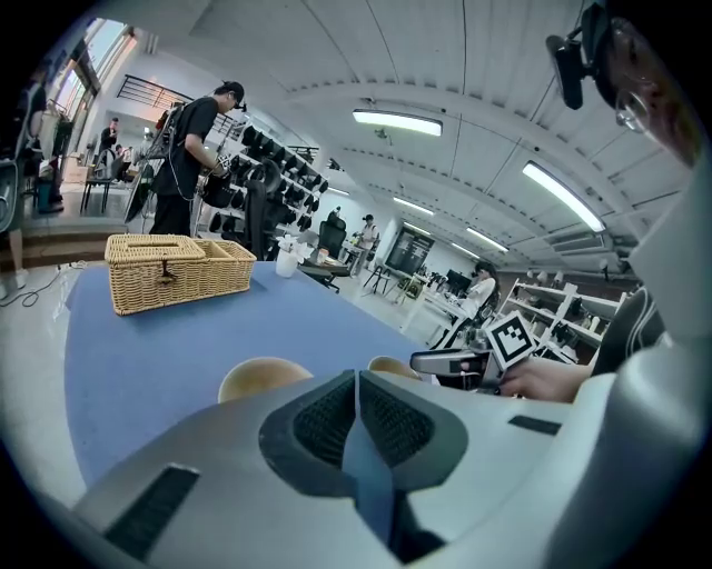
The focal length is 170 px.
Operator: please estimate depth for the point at (407, 269)
Use centimeters. Digits only.
Robot: 450
Operator: Can you estimate how far the point at (407, 269) is from the point at (407, 302) (centimeters)? Digits only.
Robot: 95
Operator: Checking: how far is the point at (233, 293) from the point at (387, 312) (centimeters)? Digits only.
Robot: 288
Operator: Give me the depth of the point at (327, 135). Use centimeters. Digits only.
Robot: 294
Operator: i need the depth for the point at (233, 293)
Use centimeters. Digits only.
Robot: 36
Operator: Determine whether the point at (219, 290) is positioned farther from the camera than the point at (486, 188).
Robot: nope
Operator: Could you estimate how far the point at (407, 302) is from the camera (centimeters)? Digits only.
Robot: 422
